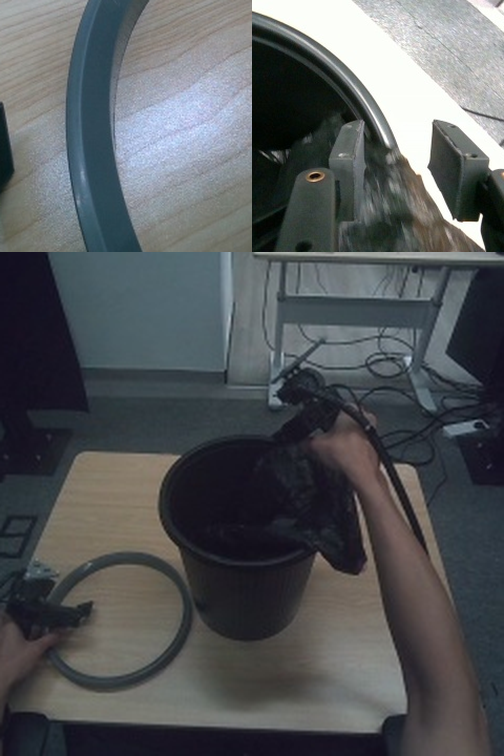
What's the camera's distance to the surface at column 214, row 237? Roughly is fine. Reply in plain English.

Roughly 88 mm.

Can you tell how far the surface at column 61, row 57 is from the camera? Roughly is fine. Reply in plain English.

It's 113 mm away.

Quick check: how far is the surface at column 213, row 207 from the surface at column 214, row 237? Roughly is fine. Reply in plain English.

They're about 9 mm apart.

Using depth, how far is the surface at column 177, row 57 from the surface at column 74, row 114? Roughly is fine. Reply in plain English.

Close to 53 mm.

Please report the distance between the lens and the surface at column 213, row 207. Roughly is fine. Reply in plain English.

Roughly 92 mm from the viewpoint.

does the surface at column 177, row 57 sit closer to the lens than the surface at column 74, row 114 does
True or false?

False.

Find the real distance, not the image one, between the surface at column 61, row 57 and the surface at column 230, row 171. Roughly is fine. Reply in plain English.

Roughly 76 mm in a straight line.

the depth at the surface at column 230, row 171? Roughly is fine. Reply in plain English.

96 mm.

